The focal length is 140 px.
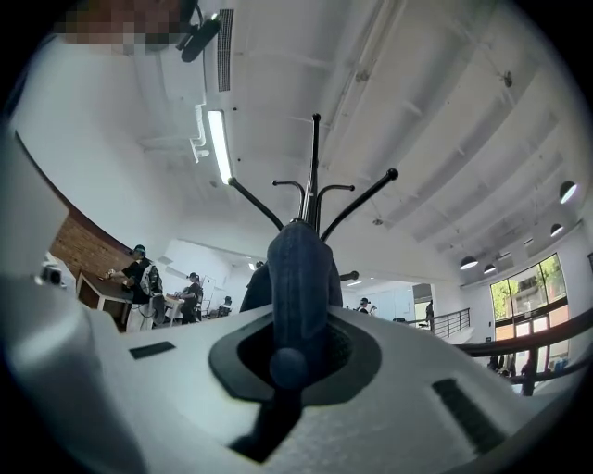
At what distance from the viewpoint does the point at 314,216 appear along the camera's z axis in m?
0.31

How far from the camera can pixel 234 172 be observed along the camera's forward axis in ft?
8.16

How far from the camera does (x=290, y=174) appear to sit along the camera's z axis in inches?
98.45

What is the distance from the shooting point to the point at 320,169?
7.482 feet

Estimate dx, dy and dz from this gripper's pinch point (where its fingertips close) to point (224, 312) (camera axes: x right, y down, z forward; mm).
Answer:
(-2956, 3104, 4783)

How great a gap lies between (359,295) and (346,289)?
65.4 cm

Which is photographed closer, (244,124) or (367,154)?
(244,124)

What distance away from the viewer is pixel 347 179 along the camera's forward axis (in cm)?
250.1

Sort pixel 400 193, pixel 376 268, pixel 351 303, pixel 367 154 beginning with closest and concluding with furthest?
pixel 367 154 < pixel 400 193 < pixel 376 268 < pixel 351 303

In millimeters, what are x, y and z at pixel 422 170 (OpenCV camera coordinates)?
(2306, -1192, 1949)

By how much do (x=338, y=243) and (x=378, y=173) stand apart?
6.017 feet

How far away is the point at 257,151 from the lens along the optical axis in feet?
6.88

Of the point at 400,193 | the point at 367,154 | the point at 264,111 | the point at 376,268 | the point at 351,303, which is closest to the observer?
the point at 264,111

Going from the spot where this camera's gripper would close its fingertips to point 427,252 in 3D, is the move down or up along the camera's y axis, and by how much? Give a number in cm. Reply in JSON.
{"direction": "down", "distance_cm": 50.8}

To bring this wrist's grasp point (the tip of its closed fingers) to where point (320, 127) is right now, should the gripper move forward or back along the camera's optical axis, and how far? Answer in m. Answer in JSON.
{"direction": "forward", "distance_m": 1.530}

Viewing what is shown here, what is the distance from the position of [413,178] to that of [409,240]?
7.503 feet

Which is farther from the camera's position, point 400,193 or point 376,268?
point 376,268

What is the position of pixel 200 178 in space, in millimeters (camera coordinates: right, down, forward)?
(-2033, -1192, 2475)

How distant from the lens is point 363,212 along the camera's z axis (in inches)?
123.80

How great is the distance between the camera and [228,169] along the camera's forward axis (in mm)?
1814

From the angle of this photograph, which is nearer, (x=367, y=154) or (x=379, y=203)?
(x=367, y=154)

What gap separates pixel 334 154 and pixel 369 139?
612 mm

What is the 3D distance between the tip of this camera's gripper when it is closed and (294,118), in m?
2.21

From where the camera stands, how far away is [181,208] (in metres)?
2.76

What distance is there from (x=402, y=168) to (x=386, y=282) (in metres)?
4.26

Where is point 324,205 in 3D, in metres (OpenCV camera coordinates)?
(0.636, -0.680, 3.205)

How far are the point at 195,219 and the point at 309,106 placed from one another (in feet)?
10.63
